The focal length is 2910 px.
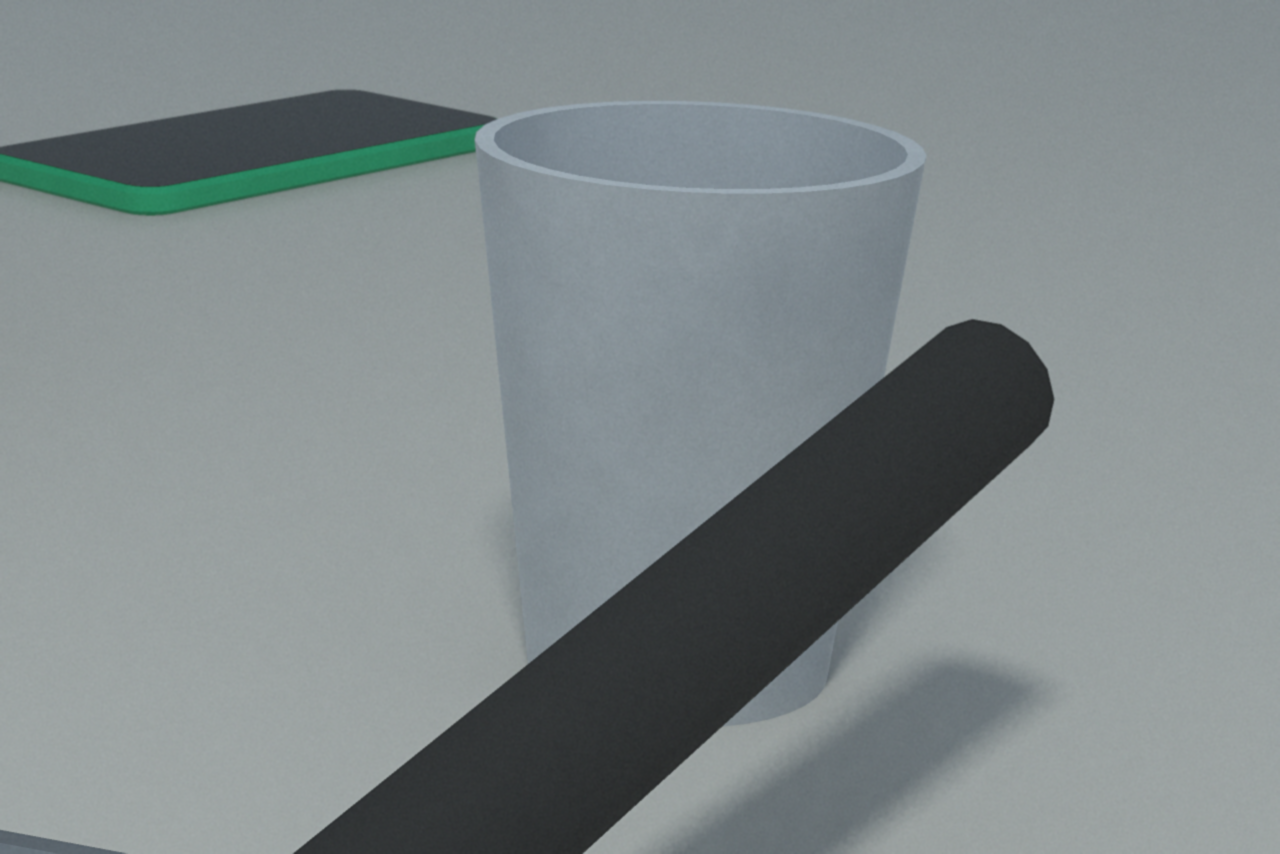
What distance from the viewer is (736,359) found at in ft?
1.473

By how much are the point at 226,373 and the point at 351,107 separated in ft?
0.905

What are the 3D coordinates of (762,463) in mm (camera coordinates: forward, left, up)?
(458, -19, -6)

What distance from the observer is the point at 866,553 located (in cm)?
39.1

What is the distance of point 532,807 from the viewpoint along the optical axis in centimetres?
33.4

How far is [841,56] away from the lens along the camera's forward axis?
1094 mm

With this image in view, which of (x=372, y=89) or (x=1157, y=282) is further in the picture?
(x=372, y=89)

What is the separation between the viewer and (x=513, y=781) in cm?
33.4

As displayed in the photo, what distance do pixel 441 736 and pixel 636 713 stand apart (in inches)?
0.95

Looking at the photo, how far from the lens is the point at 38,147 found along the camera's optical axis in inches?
33.35

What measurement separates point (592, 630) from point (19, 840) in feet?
0.248

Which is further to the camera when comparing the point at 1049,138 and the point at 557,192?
the point at 1049,138

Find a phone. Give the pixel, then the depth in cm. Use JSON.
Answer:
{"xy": [240, 151], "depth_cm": 85.2}

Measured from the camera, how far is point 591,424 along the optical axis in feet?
1.502

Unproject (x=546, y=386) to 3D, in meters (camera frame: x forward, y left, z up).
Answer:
(0.461, 0.015, 0.006)

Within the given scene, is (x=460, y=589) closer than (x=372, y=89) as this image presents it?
Yes

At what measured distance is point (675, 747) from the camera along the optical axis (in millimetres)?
356

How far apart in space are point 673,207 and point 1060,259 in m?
0.374
